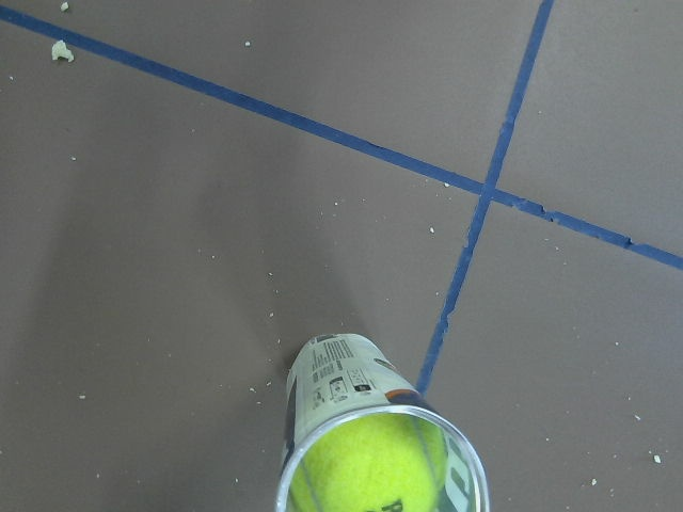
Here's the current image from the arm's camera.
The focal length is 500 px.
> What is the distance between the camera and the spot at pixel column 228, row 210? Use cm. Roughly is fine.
Around 38cm
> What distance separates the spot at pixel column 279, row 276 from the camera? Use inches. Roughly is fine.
Around 15in
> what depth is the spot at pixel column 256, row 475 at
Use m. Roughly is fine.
Around 0.38m
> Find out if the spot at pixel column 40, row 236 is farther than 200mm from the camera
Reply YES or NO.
YES
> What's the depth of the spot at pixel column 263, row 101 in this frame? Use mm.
Around 378mm
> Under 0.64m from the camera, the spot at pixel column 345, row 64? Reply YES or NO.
YES
